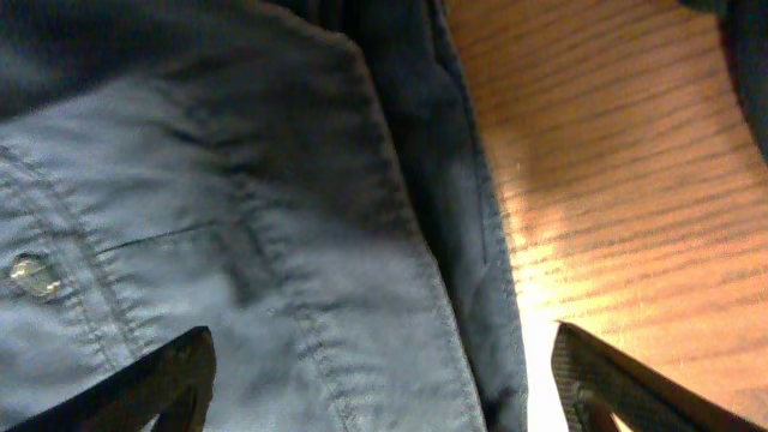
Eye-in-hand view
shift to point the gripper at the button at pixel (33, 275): Left by 108 mm / up by 4 mm.
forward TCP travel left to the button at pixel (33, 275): 28 mm.
